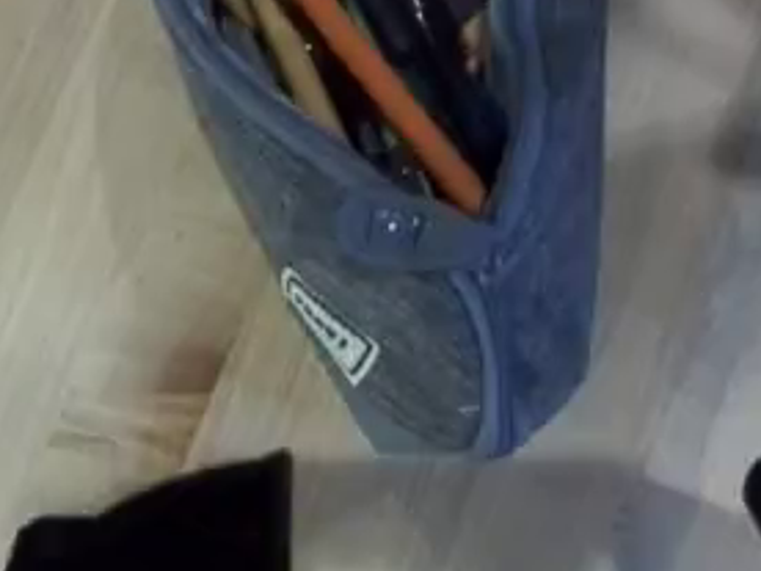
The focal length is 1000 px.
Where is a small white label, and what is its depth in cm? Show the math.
Location: (343, 340)
Endpoints: (281, 280), (369, 368)
Size in the image = √((369 − 281)² + (368 − 280)²) = 124 px
Actual size ≈ 3.7 cm
Depth = focal length × actual size ÷ size in the image = 1000 × 3.7 ÷ 124 = 29.8 cm
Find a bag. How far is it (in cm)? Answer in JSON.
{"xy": [442, 296], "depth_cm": 25.1}
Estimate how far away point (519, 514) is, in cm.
32.4
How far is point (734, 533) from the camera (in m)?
0.319
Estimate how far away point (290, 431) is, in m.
0.332
